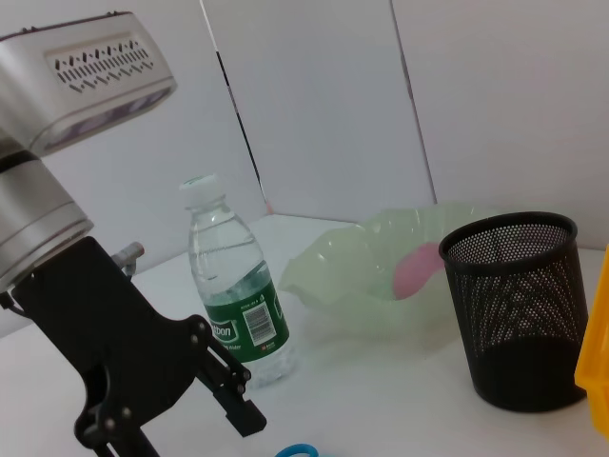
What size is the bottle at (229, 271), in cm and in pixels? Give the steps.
Actual span ≈ 17.6 cm
Edges: (196, 178), (270, 382)
Span in the image = √((270 − 196)² + (382 − 178)²) = 217 px
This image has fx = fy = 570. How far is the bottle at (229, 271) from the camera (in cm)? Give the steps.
Distance from the camera = focal length × actual span / span in the image = 570 × 17.6 / 217 = 46.2 cm
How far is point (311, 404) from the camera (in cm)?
43.4
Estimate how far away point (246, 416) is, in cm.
33.4
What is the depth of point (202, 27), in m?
0.912
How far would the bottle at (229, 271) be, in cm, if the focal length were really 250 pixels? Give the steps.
Distance from the camera = focal length × actual span / span in the image = 250 × 17.6 / 217 = 20.3 cm
